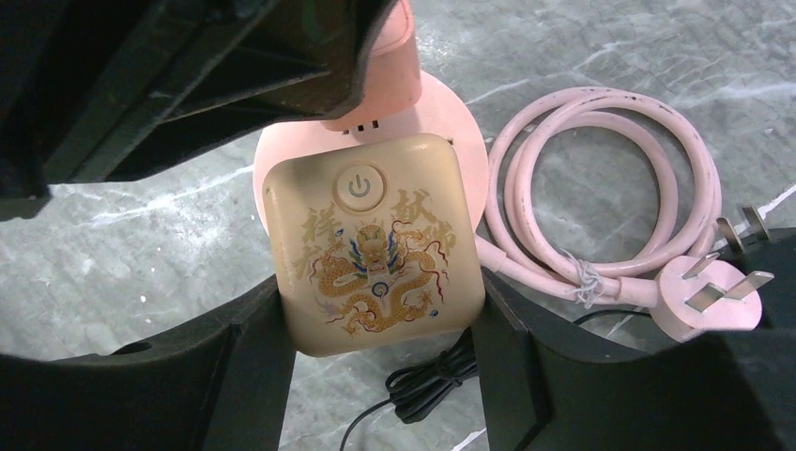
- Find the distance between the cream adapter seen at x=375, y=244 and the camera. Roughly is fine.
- 4 in.
